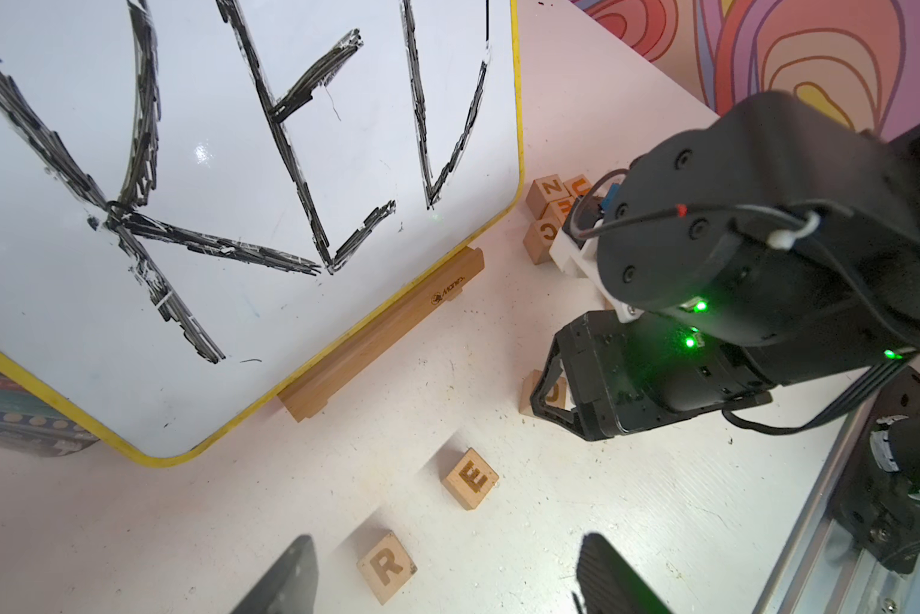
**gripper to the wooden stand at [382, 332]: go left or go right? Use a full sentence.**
Compared with the jaws, the wooden stand at [382, 332] is off to the left.

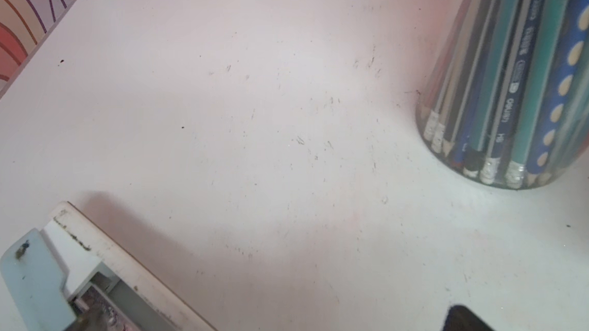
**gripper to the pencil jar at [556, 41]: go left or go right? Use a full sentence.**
Compared with the jaws, the pencil jar at [556, 41] is off to the right.

